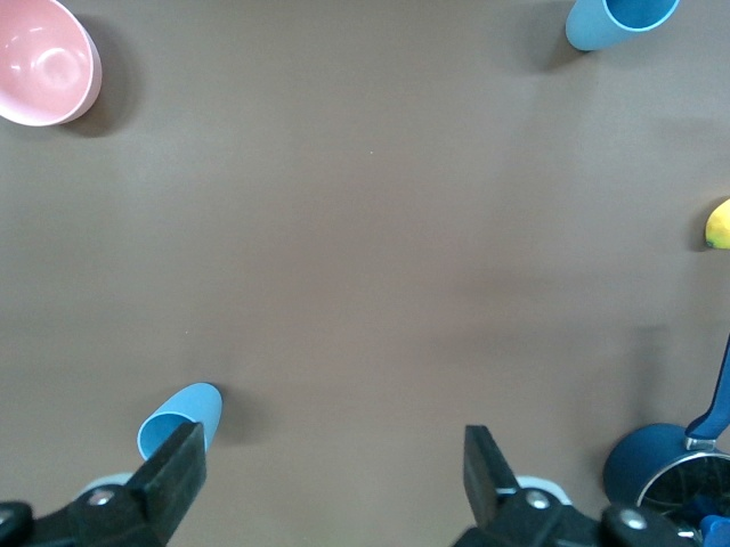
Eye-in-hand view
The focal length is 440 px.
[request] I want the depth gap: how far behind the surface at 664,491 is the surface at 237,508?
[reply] 85 mm.
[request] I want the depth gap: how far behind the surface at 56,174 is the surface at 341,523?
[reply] 103 mm.
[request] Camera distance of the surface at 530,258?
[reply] 573 mm.
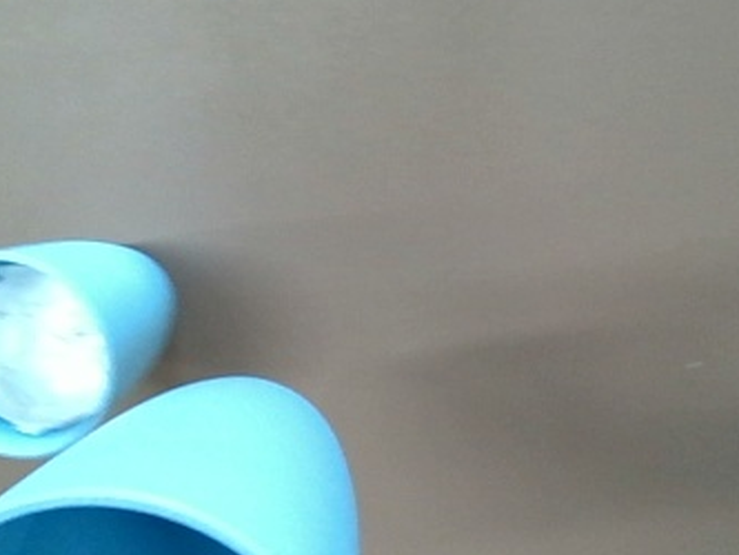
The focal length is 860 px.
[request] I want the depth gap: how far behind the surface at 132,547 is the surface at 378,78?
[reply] 180 mm.
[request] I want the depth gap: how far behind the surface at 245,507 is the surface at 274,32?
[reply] 247 mm.
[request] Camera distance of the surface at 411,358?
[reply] 405 mm.
